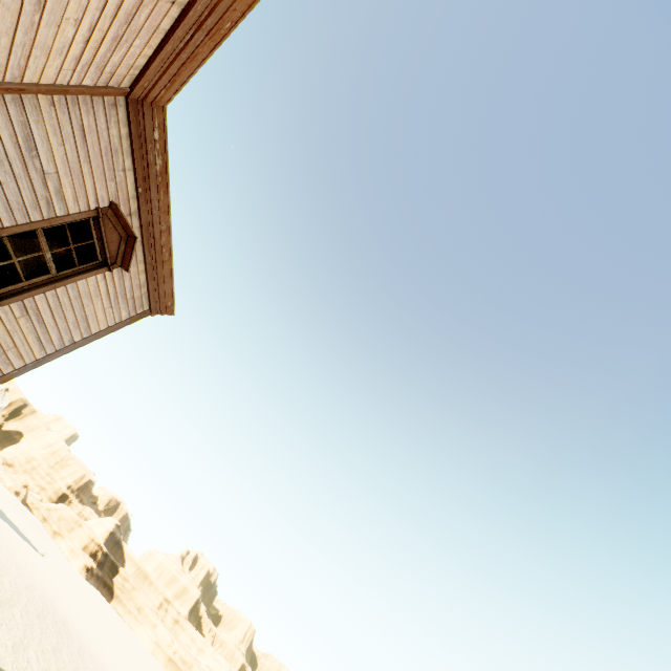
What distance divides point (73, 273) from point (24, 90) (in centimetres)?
276

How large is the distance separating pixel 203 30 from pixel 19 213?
347 cm

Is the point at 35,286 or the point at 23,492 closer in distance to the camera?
the point at 35,286

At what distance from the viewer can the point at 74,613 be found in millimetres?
28328

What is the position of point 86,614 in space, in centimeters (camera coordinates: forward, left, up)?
(3331, 2472, -2774)

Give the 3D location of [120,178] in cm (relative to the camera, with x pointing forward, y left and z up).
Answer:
(547, 351, 256)

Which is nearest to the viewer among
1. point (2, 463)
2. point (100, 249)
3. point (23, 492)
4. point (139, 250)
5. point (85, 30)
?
point (85, 30)

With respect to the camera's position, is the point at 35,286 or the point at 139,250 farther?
the point at 139,250

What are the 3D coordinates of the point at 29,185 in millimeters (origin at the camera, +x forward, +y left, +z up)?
(4551, 4145, 2041)

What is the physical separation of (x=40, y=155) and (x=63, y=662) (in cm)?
2332

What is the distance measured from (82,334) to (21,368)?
3.51ft

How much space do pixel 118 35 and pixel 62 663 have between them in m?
24.7

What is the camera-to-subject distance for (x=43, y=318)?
229 inches

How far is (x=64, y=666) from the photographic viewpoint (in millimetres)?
15750

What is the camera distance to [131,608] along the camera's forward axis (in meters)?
73.3

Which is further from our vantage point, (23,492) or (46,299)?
(23,492)

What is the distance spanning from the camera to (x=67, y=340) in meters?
6.46

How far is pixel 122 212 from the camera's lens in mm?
5660

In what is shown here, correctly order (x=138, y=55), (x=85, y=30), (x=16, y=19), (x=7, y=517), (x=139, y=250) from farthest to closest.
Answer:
(x=7, y=517), (x=139, y=250), (x=138, y=55), (x=85, y=30), (x=16, y=19)

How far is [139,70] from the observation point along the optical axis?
4.45 meters

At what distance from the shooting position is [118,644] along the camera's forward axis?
37406mm

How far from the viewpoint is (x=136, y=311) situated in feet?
24.5

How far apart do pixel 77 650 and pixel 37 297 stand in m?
26.2
